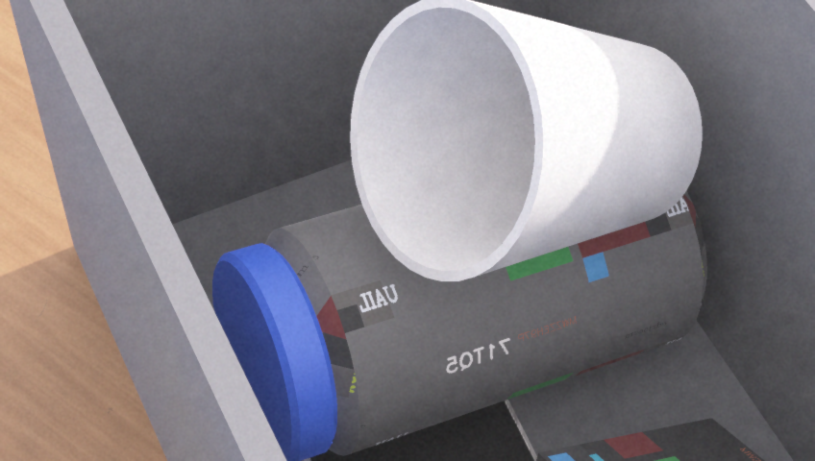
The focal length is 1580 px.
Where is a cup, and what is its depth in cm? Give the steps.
Position in the image: (479, 136)
Opposite edges: (352, 114), (680, 198)
Size in pixels = √((680 − 352)² + (198 − 114)²) = 339 px
Actual size ≈ 10.0 cm
Depth = focal length × actual size ÷ size in pixels = 1580 × 10.0 ÷ 339 = 46.6 cm
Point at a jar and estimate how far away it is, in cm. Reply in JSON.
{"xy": [433, 344], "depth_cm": 47.5}
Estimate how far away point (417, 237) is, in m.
0.457
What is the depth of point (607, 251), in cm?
49.7
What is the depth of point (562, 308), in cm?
49.1
